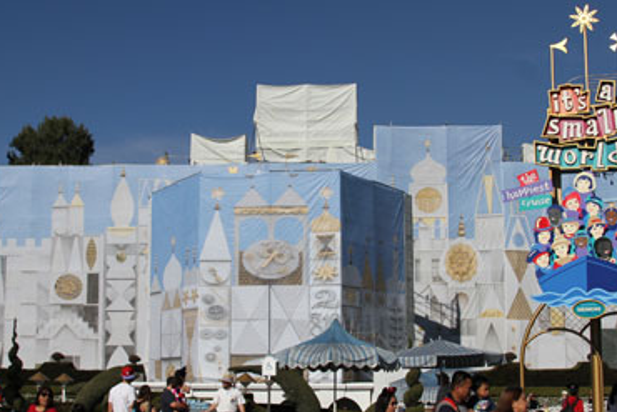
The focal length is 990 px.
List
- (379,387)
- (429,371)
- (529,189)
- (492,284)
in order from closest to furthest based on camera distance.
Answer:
1. (529,189)
2. (429,371)
3. (379,387)
4. (492,284)

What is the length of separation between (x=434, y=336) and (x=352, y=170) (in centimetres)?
916

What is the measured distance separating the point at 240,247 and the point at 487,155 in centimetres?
1511

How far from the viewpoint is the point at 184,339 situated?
41.0 meters

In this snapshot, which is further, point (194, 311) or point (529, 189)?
point (194, 311)

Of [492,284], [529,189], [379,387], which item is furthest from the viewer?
[492,284]

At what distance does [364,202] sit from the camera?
43.2m

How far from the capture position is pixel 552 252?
73.9 ft

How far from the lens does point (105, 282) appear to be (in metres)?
48.8

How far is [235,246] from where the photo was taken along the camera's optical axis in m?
41.0

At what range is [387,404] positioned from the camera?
11.6 m

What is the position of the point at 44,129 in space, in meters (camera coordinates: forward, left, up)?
(77.19, 20.76, 6.03)

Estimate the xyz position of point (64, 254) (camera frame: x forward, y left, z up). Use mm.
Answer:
(49181, 12223, -2420)

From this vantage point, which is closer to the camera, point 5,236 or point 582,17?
point 582,17

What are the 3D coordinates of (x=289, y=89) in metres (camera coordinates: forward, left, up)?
(54.15, 1.05, 6.40)

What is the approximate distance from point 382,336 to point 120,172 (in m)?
16.4

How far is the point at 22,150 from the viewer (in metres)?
77.6

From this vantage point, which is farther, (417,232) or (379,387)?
(417,232)

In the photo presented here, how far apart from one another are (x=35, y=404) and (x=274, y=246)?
2730 cm

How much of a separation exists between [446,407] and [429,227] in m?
38.8

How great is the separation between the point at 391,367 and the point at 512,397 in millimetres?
16035

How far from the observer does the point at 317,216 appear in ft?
136

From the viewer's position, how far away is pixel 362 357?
23.0 meters
